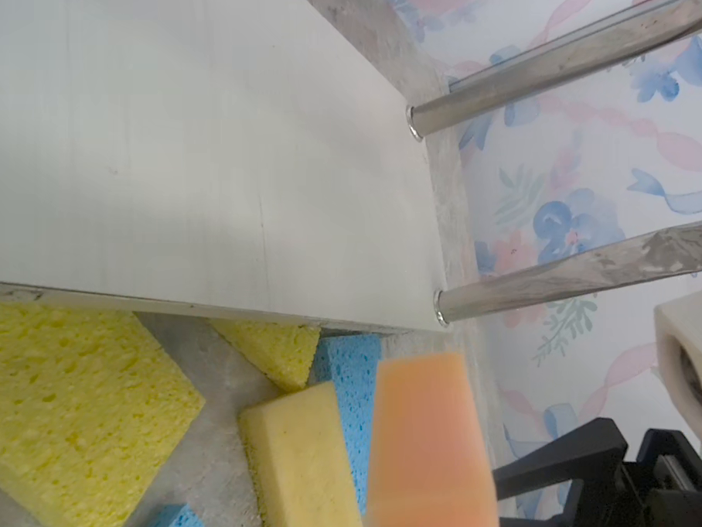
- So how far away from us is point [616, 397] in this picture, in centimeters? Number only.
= 67.2
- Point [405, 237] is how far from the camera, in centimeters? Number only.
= 40.2
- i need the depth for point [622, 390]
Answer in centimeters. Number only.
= 67.0
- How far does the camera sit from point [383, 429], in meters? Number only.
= 0.148
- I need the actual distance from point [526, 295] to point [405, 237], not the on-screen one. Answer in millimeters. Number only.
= 102
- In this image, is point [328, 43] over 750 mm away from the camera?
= No.
